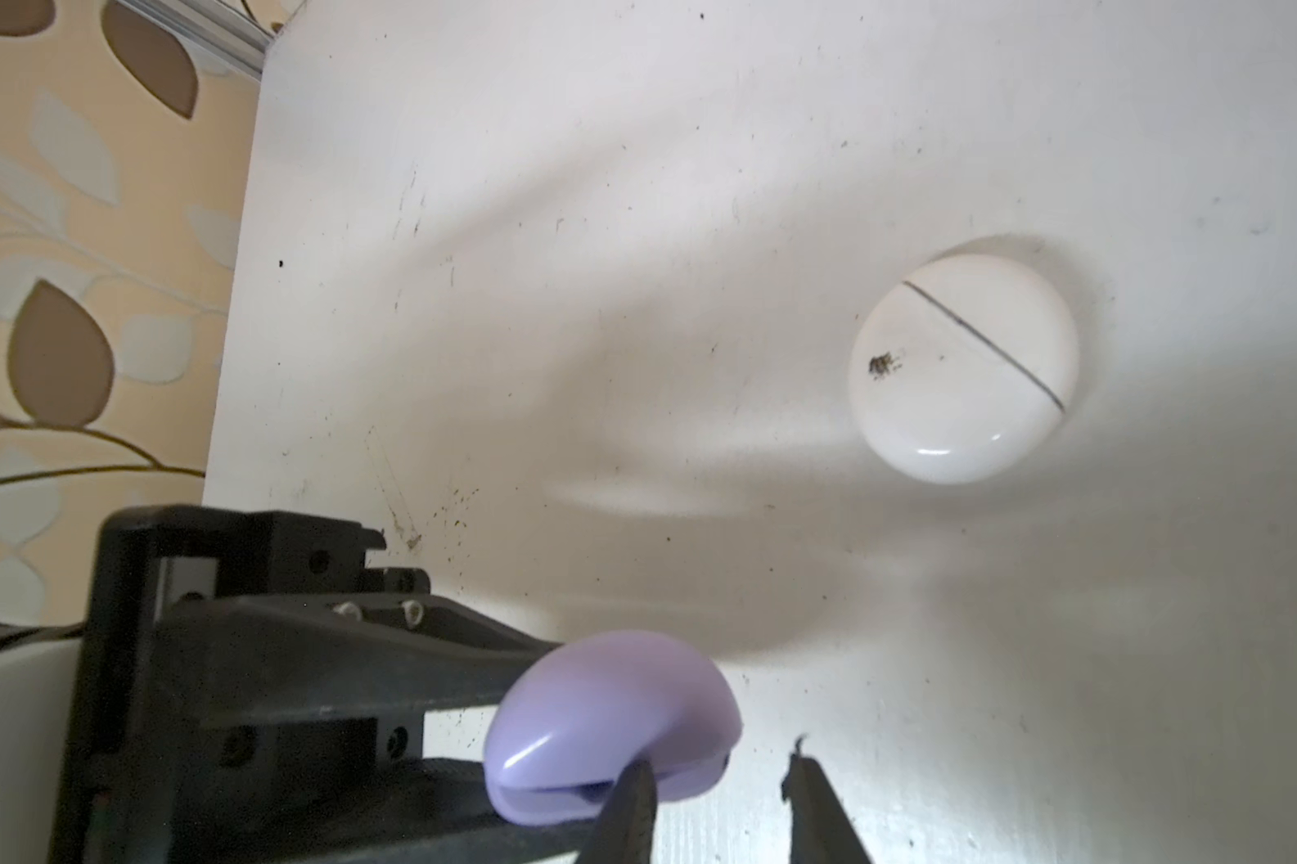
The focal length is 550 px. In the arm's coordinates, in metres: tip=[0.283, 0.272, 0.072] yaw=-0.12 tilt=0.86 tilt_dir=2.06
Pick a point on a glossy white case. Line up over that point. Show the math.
Glossy white case: pixel (964, 369)
Spot straight below the gripper: (844, 723)
Offset right in the picture ≈ 0.040 m
Offset up in the picture ≈ 0.076 m
Picture right, in the arm's axes = (cos(yaw), sin(yaw)) = (cos(-0.12), sin(-0.12)) = (0.993, -0.120)
Picture up, in the arm's axes = (-sin(yaw), cos(yaw)) = (0.120, 0.993)
Move = offset right × picture right + offset up × picture up = 0.040 × (0.993, -0.120) + 0.076 × (0.120, 0.993) = (0.049, 0.071) m
Target = tip + move = (0.283, 0.272) + (0.049, 0.071) = (0.332, 0.343) m
Distance to move = √(0.049² + 0.071²) = 0.086 m
Lined up before the move (within 0.02 m)? 0.086 ≥ 0.02, so no
